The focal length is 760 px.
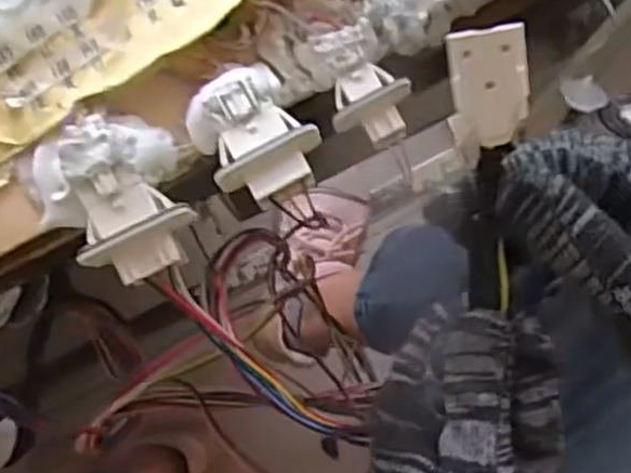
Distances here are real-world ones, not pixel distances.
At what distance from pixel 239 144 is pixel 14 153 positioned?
0.09 metres

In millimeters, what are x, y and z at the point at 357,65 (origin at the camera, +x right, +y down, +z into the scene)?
(17, -63, 290)

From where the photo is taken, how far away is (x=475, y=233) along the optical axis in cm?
25.8

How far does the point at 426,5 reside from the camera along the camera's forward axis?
29.1 centimetres

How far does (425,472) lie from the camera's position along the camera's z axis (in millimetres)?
254

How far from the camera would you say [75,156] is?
0.28m

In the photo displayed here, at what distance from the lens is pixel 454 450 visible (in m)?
0.25

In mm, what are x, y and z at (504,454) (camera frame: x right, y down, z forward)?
(65, 75, 252)

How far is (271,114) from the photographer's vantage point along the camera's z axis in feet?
0.94

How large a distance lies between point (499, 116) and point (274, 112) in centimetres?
9.0

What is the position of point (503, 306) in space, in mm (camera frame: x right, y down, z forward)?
(67, 25, 265)

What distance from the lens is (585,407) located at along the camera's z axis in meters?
0.45

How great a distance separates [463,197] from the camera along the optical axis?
10.19 inches

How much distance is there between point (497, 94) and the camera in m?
0.23
